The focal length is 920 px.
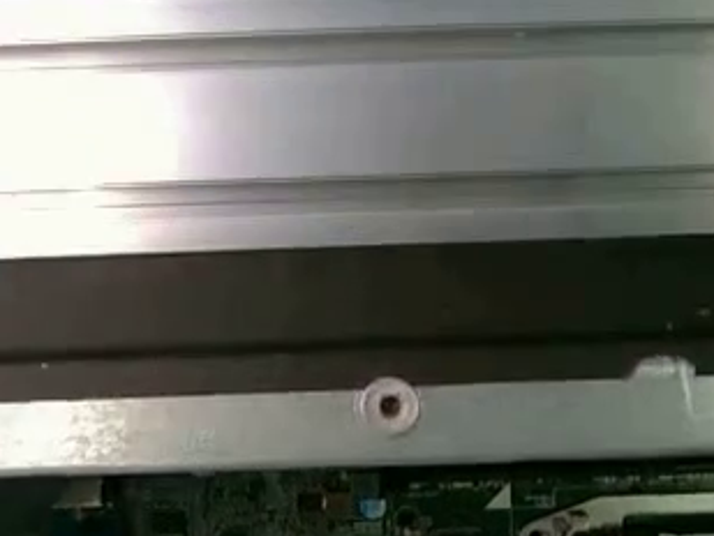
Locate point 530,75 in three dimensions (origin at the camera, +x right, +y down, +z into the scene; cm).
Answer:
(4.7, -5.2, 24.4)

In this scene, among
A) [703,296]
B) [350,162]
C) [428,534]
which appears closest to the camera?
[703,296]

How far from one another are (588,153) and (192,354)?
189mm

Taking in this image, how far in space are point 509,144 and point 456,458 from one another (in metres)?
0.18

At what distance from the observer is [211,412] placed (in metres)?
0.08

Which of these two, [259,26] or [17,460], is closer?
[17,460]

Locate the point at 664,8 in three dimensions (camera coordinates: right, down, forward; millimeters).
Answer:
(82, -69, 240)

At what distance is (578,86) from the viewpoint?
0.24m

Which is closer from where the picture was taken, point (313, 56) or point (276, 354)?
point (276, 354)

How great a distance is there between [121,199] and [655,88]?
147 millimetres

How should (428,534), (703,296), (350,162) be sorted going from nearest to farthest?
1. (703,296)
2. (428,534)
3. (350,162)

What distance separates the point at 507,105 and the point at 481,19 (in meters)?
0.02

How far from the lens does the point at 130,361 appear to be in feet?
0.25

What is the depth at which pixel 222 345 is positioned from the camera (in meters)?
0.08

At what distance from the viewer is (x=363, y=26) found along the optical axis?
0.795 ft

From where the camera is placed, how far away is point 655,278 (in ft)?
0.25

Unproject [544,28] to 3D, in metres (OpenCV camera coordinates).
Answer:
(0.050, -0.064, 0.241)

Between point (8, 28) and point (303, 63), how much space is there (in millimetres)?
79

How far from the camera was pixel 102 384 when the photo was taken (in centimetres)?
7.8

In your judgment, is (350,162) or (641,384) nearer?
(641,384)

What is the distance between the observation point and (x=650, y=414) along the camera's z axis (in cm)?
7.6

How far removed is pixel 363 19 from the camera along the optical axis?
242mm
